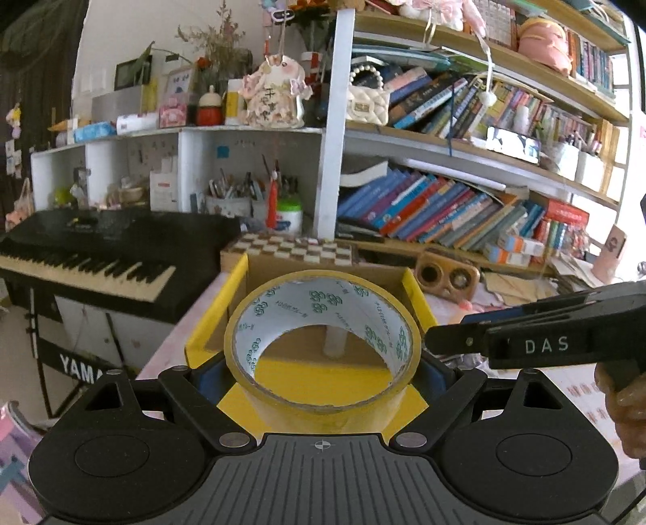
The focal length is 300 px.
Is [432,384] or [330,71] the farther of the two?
[330,71]

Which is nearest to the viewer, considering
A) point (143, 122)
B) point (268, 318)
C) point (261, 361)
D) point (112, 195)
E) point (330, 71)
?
point (268, 318)

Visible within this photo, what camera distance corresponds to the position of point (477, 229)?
763mm

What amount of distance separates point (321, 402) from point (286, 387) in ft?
0.115

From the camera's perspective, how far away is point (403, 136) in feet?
2.038

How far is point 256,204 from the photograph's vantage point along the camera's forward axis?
854 mm

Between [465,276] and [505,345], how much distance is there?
0.490 m

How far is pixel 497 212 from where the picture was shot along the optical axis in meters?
0.736

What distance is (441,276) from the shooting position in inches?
22.92

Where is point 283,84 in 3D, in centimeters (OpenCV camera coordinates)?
(-9.0, -42.6, 55.6)

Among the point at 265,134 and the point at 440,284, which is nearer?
the point at 440,284

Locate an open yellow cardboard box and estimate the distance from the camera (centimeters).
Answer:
(213, 319), 28.5 centimeters

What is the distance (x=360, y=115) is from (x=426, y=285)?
0.402 metres

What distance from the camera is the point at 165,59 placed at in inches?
29.79

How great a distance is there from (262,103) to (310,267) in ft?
1.388

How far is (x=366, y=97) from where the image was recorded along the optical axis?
0.585m

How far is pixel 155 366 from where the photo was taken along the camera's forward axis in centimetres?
34.7

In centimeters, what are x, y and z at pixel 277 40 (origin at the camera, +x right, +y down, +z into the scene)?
(-13.6, -68.5, 65.9)
